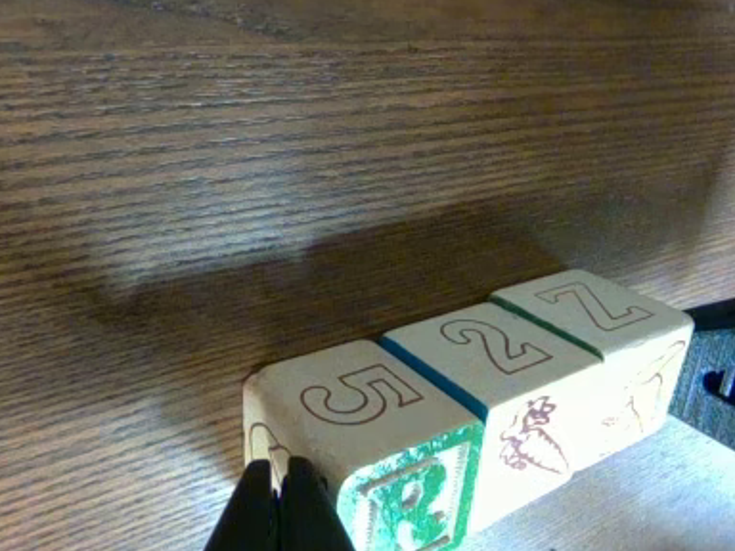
Seen from the camera, the surface at (546, 333) lies at a depth of 0.129 meters.
Seen from the camera, the surface at (435, 257) lies at a depth of 0.129 meters.
Seen from the camera, the surface at (190, 41) lies at a depth of 0.084 meters.
Seen from the camera, the surface at (353, 247) lies at a depth of 0.115 meters.
Seen from the camera, the surface at (182, 532) lies at a depth of 0.115 meters.
Seen from the camera, the surface at (136, 196) lies at a depth of 0.087 meters.
Looking through the camera, the surface at (379, 486) is about 0.095 meters away.
The surface at (353, 247) and the surface at (379, 486) sit about 0.043 meters from each other.
